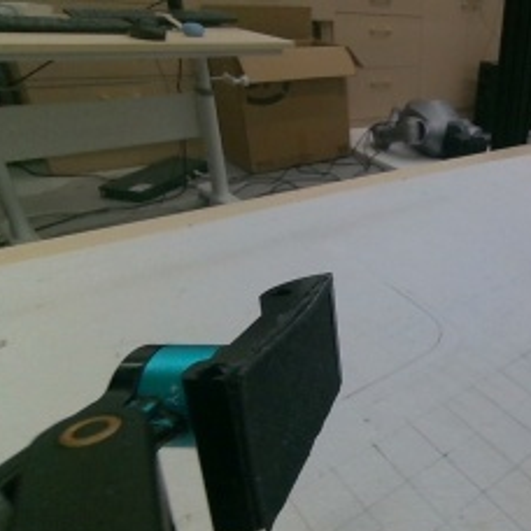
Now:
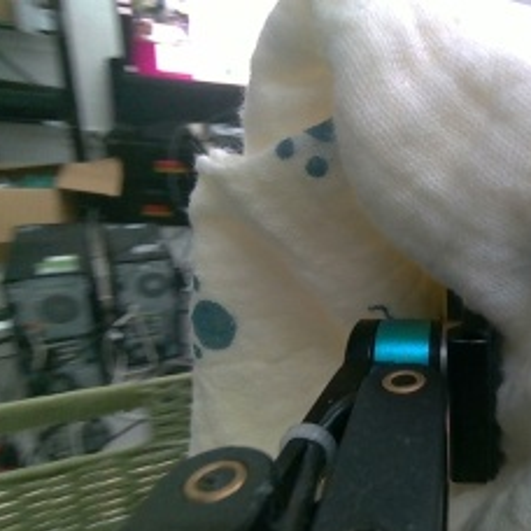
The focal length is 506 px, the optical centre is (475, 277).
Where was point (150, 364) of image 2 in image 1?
out of view
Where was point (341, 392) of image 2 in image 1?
on the gripper
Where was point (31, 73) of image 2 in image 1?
out of view
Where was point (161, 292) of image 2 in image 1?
out of view
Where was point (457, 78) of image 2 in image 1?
out of view
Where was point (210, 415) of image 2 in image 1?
out of view
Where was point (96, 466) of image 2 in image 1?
out of view
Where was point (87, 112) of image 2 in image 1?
out of view
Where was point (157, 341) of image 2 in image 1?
out of view
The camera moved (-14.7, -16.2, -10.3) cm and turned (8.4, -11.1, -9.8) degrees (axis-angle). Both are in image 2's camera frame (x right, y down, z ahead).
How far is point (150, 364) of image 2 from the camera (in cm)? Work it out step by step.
Same point in image 1: out of view, so can't triangulate
Depth by eye ≈ 147.7 cm
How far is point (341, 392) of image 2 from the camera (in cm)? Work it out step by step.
Same point in image 1: it moves with the camera, so can't triangulate
Depth by eye ≈ 7.8 cm
